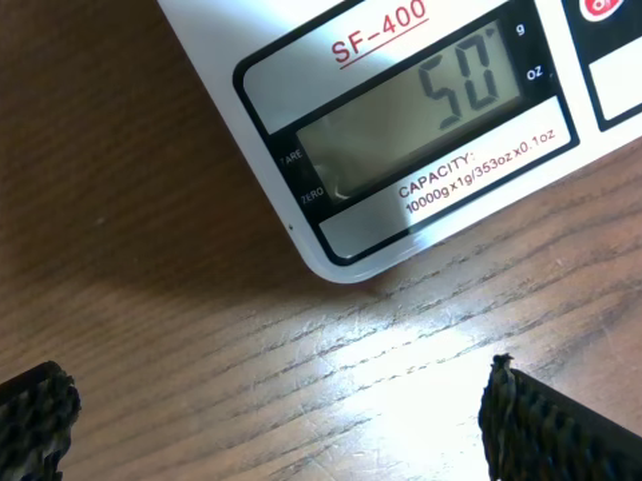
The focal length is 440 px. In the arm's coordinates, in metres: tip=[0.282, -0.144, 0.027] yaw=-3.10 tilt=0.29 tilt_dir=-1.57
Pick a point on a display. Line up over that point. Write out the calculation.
Display: pixel (427, 106)
Going straight down, the gripper lands at: (275, 330)
Gap right in the image ≈ 0.035 m
Gap up in the image ≈ 0.065 m
Image right, in the arm's axes = (cos(yaw), sin(yaw)) = (cos(-3.10), sin(-3.10)) = (-0.999, -0.042)
Image up, in the arm's axes = (-sin(yaw), cos(yaw)) = (0.042, -0.999)
Move = gap right × image right + gap up × image up = 0.035 × (-0.999, -0.042) + 0.065 × (0.042, -0.999) = (-0.032, -0.066) m
New position = tip + move = (0.282, -0.144) + (-0.032, -0.066) = (0.250, -0.210) m
Length of the move = √((-0.032)² + (-0.066)²) = 0.073 m
Lined up before the move (within 0.02 m)? 0.073 ≥ 0.02, so no
